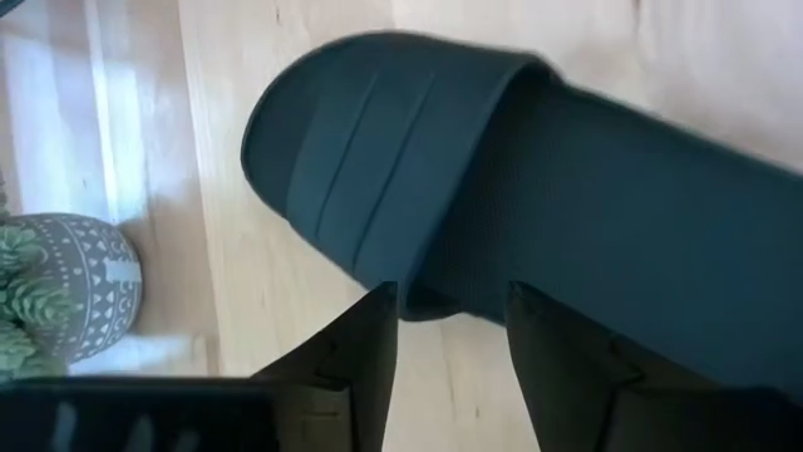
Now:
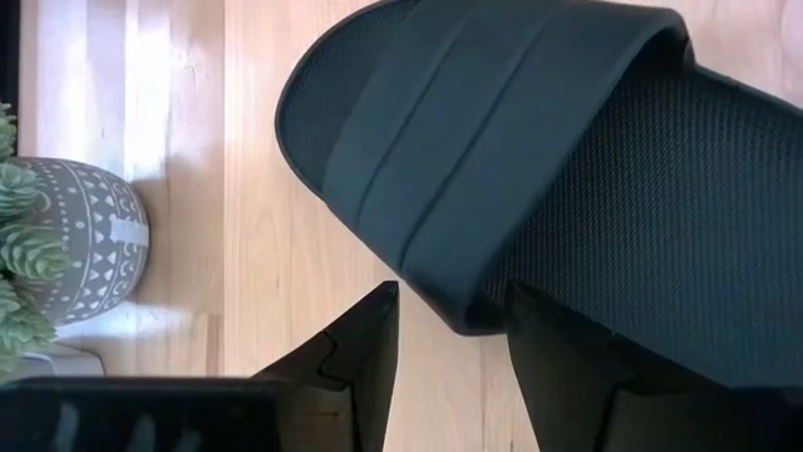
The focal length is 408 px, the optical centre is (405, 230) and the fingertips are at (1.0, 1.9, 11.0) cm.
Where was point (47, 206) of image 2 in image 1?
[44, 258]
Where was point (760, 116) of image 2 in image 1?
[624, 120]
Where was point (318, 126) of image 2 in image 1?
[277, 159]
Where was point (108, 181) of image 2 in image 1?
[97, 227]
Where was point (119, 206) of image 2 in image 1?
[111, 249]
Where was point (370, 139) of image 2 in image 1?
[320, 168]
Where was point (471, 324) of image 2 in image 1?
[415, 310]
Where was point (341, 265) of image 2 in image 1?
[315, 279]
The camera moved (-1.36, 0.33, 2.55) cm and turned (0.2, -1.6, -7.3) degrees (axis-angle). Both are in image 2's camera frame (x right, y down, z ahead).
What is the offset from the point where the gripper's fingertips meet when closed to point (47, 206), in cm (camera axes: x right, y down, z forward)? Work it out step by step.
In image 1: (44, 258)
Lens distortion: small
Corrected for the turn = (44, 258) rotated by (-0.2, 1.6, 7.3) degrees = (63, 214)
Shift in x = 63 − 47 = 16 px
Pixels from centre = 63 − 405 = -342 px
Depth = (focal length × move right − pixels from centre × move ahead) ÷ shift = (408 × (-1.36) − (-342) × 2.55) ÷ 16 = (-554.88 − (-872.1)) ÷ 16 = 317.22 ÷ 16 = 19.8 cm
Right of the camera ≈ -17.7 cm
Down from the camera ≈ -1.2 cm
Offset = (right, down, depth) − fingertips = (-17.7, -1.2, 19.8) − (1.0, 1.9, 11.0) = (-18.7, -3.1, 8.8) cm
Would closing now pinch that exact spot? no
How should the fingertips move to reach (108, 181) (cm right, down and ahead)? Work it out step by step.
In image 1: (97, 227)
Lens distortion: small
Corrected for the turn = (97, 227) rotated by (-0.2, 1.6, 7.3) degrees = (117, 191)
Shift in y = 191 − 181 = 10 px
Pixels from centre = 191 − 230 = -39 px
Depth = (focal length × move down − pixels from centre × move ahead) ÷ shift = (408 × 0.33 − (-39) × 2.55) ÷ 10 = (134.64 − (-99.45)) ÷ 10 = 234.09 ÷ 10 = 23.4 cm
Right of the camera ≈ -17.3 cm
Down from the camera ≈ -2.9 cm
Offset = (right, down, depth) − fingertips = (-17.3, -2.9, 23.4) − (1.0, 1.9, 11.0) = (-18.3, -4.8, 12.4) cm
Would closing now pinch that exact spot? no
